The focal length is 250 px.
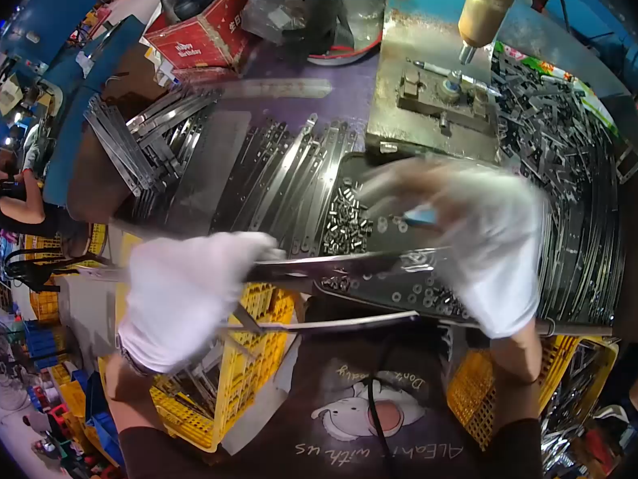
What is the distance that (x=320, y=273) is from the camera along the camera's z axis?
1.064 ft

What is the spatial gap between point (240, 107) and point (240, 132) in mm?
65

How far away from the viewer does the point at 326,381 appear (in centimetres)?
31.2

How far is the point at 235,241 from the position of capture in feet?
0.477

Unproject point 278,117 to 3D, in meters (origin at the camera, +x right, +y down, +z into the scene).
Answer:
(-0.077, -0.232, 0.428)

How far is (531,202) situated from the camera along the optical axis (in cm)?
8.2

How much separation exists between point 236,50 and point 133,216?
448mm

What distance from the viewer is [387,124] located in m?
0.267

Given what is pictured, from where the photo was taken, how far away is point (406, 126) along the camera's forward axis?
0.263 meters

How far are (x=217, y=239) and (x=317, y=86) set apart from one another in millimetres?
413

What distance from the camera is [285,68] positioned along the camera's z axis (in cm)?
43.7

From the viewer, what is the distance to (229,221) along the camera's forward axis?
423 millimetres

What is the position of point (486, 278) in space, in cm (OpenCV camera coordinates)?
(8.1, 1.9, 9.9)

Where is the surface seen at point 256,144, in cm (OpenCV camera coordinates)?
(-11.5, -17.6, 42.7)

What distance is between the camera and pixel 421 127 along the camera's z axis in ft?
0.857
